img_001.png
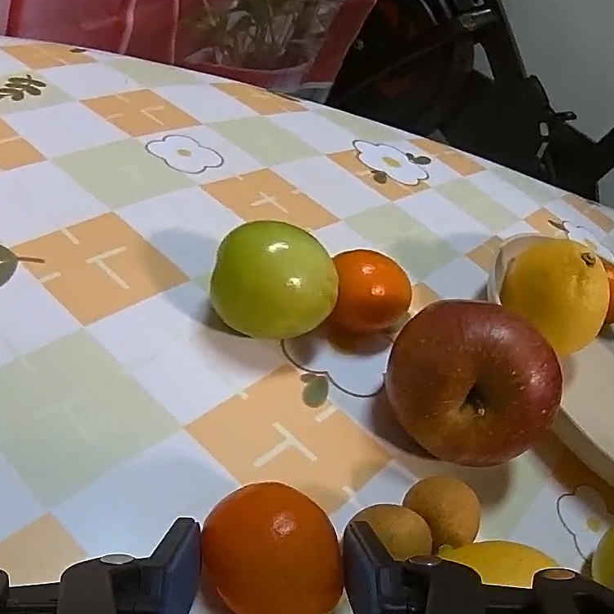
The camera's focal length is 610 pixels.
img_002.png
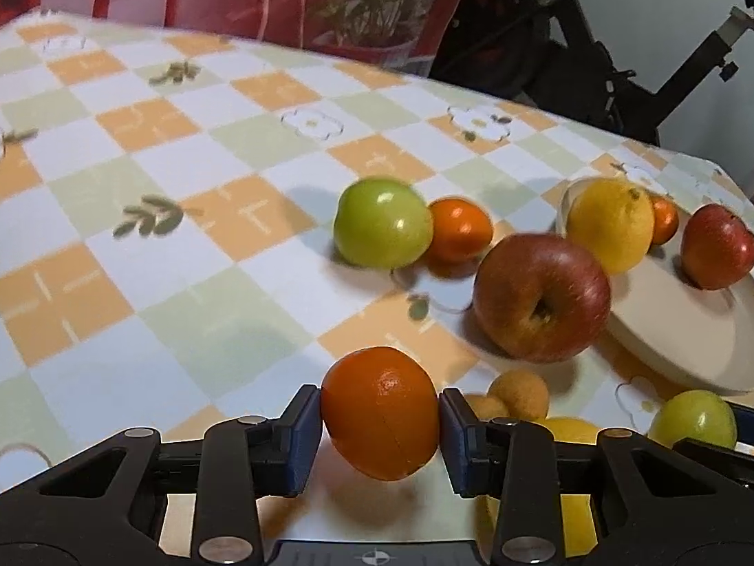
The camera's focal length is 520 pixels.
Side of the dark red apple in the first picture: right.
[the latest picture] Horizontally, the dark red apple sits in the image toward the right.
